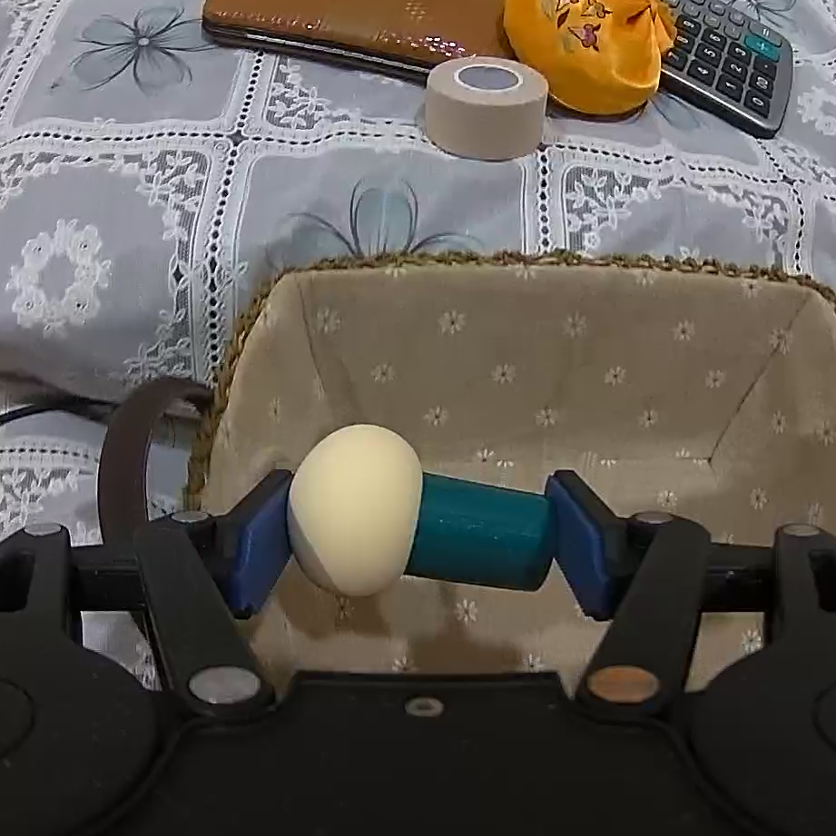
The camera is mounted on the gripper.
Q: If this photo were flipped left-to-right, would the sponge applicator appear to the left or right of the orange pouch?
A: right
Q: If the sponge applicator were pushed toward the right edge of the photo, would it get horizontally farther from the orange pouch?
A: no
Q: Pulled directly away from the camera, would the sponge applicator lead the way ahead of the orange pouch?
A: no
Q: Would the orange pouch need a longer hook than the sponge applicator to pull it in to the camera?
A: yes
